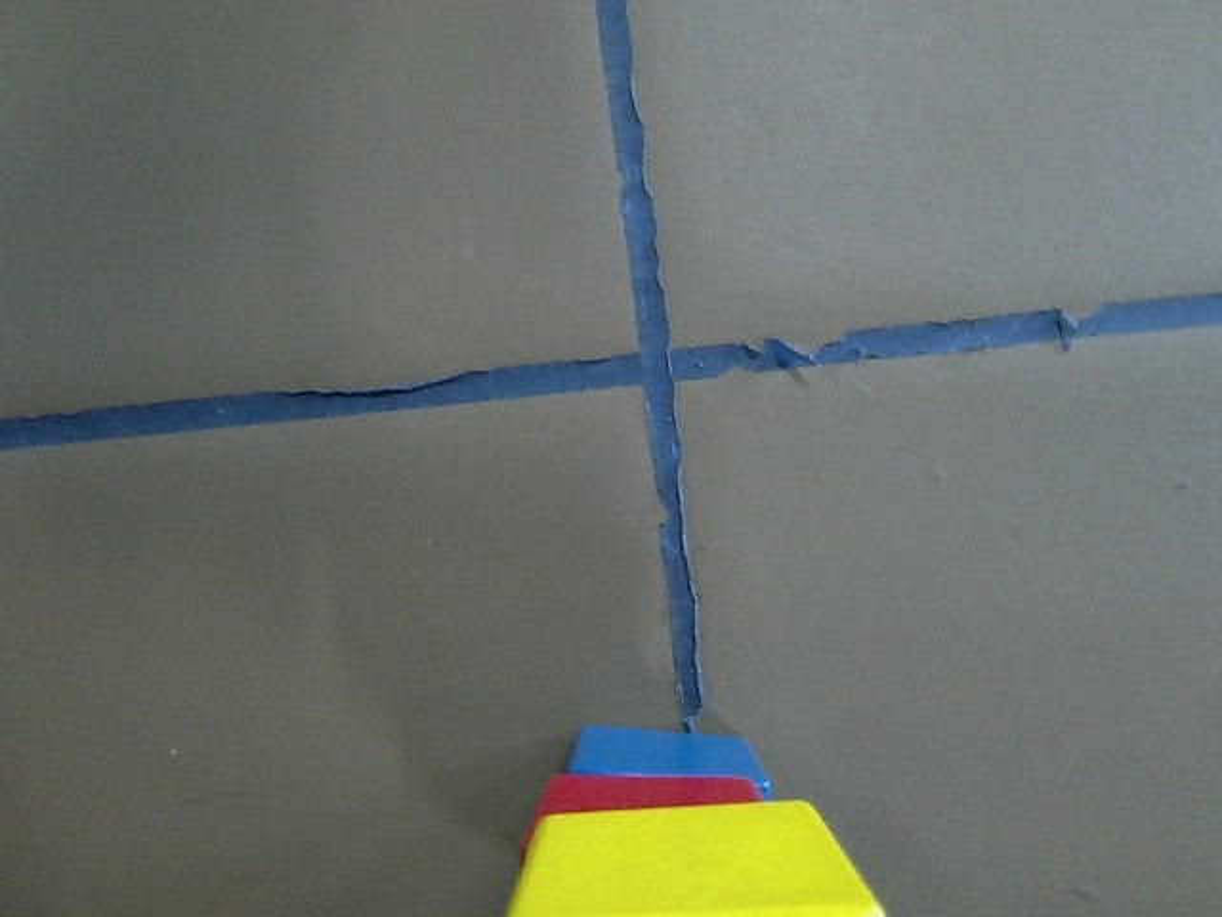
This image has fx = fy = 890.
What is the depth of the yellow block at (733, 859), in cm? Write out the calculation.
Real span: about 5.3 cm
Opposite edges: (527, 859), (848, 859)
Apparent span = 848 - 527 = 321 px
Depth = focal length * real span / apparent span = 890 * 5.3 / 321 = 14.7 cm
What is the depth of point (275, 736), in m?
0.265
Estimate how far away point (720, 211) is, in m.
0.279
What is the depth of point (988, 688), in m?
0.264
